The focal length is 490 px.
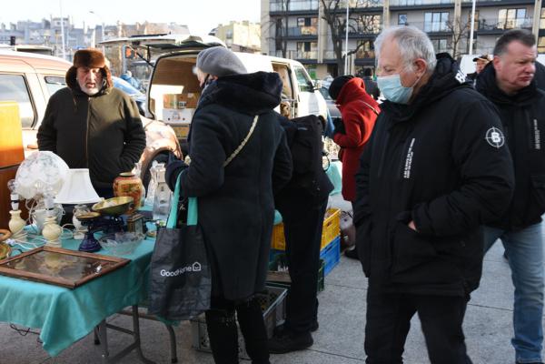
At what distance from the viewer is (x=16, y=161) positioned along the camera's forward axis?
3072 mm

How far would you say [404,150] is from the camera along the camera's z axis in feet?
6.33

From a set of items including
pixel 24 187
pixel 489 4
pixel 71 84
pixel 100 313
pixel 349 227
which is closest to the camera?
pixel 100 313

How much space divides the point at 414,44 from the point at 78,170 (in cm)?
203

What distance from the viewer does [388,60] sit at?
77.4 inches

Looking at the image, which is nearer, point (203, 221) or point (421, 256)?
point (421, 256)

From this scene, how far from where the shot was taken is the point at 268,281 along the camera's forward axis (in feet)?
12.4

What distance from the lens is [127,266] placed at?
8.07ft

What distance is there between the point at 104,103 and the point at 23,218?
997mm

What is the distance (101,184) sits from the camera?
3594mm

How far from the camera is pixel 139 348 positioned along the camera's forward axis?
3.03m

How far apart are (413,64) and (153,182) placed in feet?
6.95

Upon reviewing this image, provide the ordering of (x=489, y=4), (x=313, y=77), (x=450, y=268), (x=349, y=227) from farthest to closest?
1. (x=489, y=4)
2. (x=313, y=77)
3. (x=349, y=227)
4. (x=450, y=268)

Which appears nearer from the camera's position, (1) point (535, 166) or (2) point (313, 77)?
(1) point (535, 166)

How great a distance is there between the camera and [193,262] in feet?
7.47

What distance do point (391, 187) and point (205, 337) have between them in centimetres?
182

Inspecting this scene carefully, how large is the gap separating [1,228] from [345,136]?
2.59 metres

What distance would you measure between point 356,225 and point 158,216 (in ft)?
4.97

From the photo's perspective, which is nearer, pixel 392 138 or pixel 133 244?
pixel 392 138

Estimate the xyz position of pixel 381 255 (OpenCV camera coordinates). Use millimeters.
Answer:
(449, 300, 2023)

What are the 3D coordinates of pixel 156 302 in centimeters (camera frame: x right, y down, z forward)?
(-53, 55, 226)

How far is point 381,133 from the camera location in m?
2.13

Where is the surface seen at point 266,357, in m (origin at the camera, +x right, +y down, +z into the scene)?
(-0.03, 0.91, 2.58)
